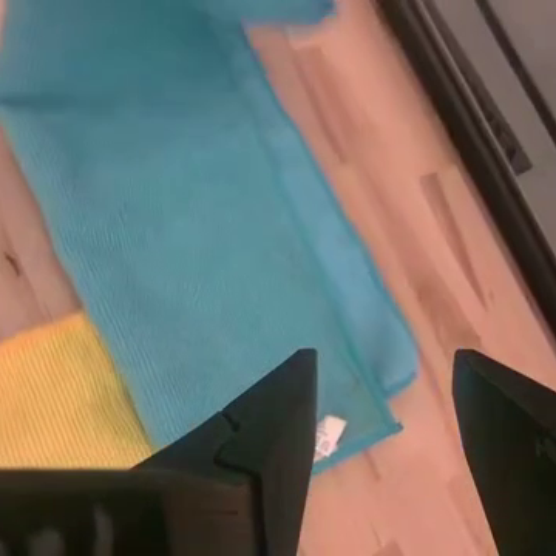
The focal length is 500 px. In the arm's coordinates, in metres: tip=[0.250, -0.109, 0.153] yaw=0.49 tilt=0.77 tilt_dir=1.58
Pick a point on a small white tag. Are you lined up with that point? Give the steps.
Small white tag: at (331, 427)
Spot straight below the gripper: (227, 406)
Offset right in the image ≈ 0.055 m
Offset up in the image ≈ -0.010 m
Image right, in the arm's axes = (cos(yaw), sin(yaw)) = (cos(0.49), sin(0.49)) = (0.882, 0.471)
Image up, in the arm's axes = (-sin(yaw), cos(yaw)) = (-0.471, 0.882)
Move = offset right × image right + offset up × image up = 0.055 × (0.882, 0.471) + (-0.010) × (-0.471, 0.882) = (0.053, 0.017) m
Goal = tip + move = (0.250, -0.109) + (0.053, 0.017) = (0.303, -0.092) m
Distance to move = √(0.053² + 0.017²) = 0.056 m
Lined up (within 0.02 m)? 0.056 ≥ 0.02, so no
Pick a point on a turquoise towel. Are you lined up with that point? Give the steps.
Turquoise towel: at (210, 252)
Spot straight below the gripper: (227, 406)
Offset right in the image ≈ -0.014 m
Offset up in the image ≈ 0.084 m
Image right, in the arm's axes = (cos(yaw), sin(yaw)) = (cos(0.49), sin(0.49)) = (0.882, 0.471)
Image up, in the arm's axes = (-sin(yaw), cos(yaw)) = (-0.471, 0.882)
Move = offset right × image right + offset up × image up = -0.014 × (0.882, 0.471) + 0.084 × (-0.471, 0.882) = (-0.052, 0.067) m
Goal = tip + move = (0.250, -0.109) + (-0.052, 0.067) = (0.198, -0.042) m
Distance to move = √((-0.052)² + 0.067²) = 0.085 m
Lined up (within 0.02 m)? 0.085 ≥ 0.02, so no
